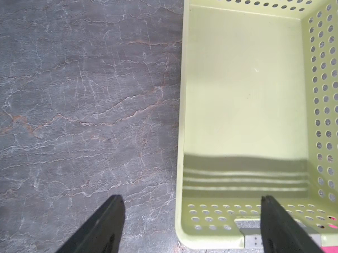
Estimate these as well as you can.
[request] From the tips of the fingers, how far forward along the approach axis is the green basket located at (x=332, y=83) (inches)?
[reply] 6.7
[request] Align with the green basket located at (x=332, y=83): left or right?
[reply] right
